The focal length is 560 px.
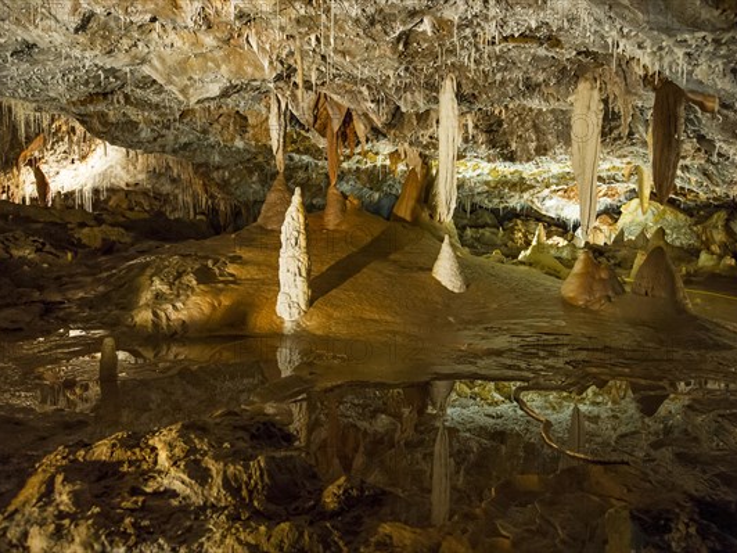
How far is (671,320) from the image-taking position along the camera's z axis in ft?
33.6

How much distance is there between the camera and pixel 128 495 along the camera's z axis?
11.3 feet

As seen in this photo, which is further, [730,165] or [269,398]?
[730,165]

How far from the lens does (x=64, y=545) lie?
2896 millimetres

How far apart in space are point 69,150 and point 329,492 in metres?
18.6

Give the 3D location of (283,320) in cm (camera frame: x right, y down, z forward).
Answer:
(-145, 76, 957)

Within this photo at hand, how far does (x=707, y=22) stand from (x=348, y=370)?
205 inches

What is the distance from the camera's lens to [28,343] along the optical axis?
8176 mm

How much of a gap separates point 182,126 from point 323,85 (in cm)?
555

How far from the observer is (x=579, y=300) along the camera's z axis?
11.0 meters

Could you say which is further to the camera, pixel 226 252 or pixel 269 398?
pixel 226 252

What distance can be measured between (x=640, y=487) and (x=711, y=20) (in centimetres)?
433

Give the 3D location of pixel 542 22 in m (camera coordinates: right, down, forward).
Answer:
(2.35, -3.42, 7.56)

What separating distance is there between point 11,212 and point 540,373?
50.6ft

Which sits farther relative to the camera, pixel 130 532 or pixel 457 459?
pixel 457 459

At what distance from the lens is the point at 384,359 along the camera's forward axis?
7.52 m

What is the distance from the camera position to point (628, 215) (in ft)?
69.6

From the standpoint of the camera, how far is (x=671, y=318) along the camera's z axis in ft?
34.0

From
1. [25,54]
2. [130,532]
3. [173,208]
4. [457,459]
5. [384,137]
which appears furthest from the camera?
[173,208]

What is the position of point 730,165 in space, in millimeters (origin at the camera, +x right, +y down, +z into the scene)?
(8748, -2677, 13526)

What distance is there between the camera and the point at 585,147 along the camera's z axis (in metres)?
10.2

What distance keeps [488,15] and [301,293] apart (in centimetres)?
514

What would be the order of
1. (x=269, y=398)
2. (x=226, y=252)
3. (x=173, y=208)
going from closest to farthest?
(x=269, y=398), (x=226, y=252), (x=173, y=208)
